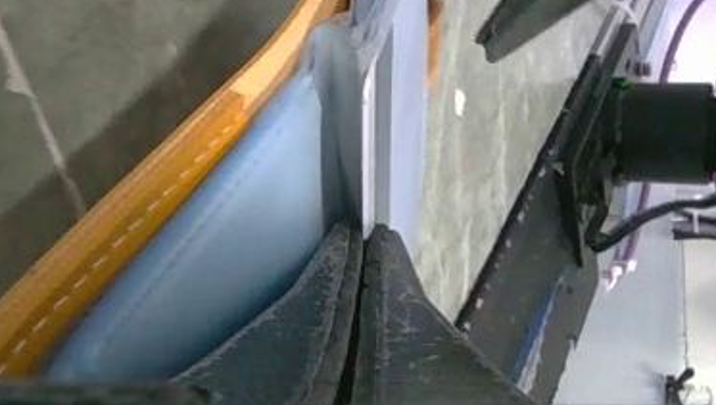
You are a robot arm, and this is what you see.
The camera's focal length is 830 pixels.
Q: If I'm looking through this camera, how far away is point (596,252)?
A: Roughly 50.5 centimetres
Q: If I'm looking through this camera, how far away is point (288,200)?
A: Roughly 11.5 centimetres
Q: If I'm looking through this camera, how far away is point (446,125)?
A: Roughly 30.6 centimetres
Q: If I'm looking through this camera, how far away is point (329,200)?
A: Roughly 12.8 centimetres
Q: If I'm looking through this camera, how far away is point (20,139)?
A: Roughly 14.4 centimetres
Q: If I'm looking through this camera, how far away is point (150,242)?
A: Roughly 9.7 centimetres
